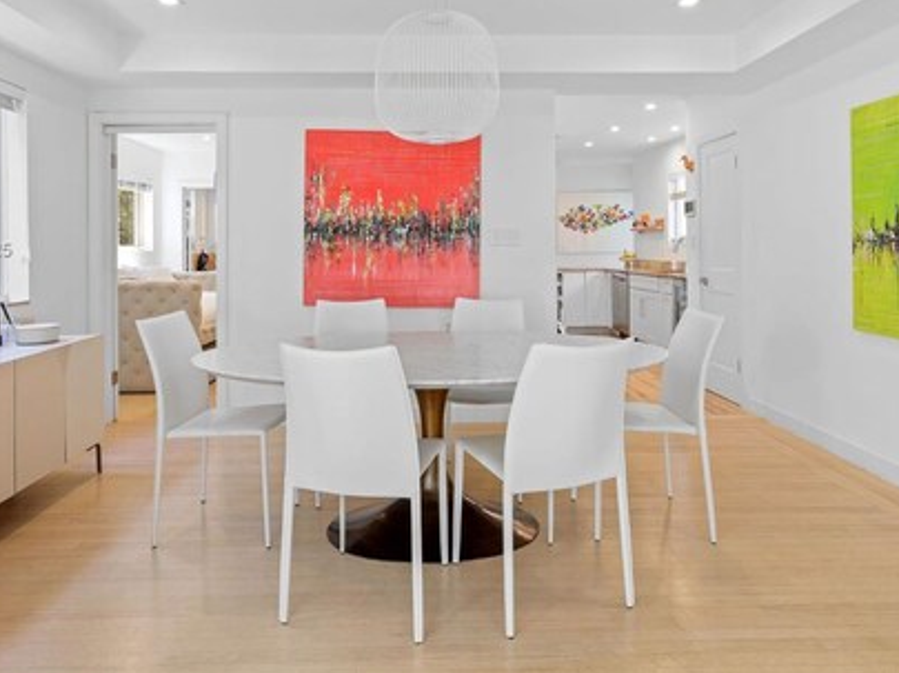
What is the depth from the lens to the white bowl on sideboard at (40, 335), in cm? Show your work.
Opposite edges: (13, 336), (61, 332)
Real span across the view ≈ 22.1 cm
Apparent span = √((61 - 13)² + (336 - 332)²) = 48 px
Focal length ≈ 750 px
Distance from the camera = focal length × real span / apparent span = 750 × 22.1 / 48 = 345.3 cm
